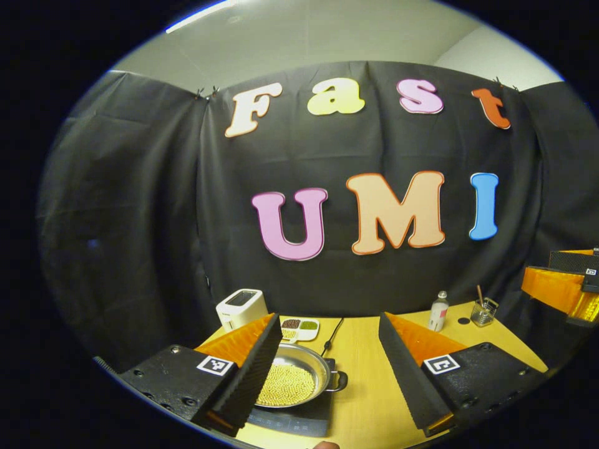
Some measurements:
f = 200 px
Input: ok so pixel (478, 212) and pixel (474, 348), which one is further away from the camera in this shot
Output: pixel (478, 212)
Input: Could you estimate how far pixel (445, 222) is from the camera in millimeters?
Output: 569 mm
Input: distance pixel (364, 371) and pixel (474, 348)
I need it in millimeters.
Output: 579 mm
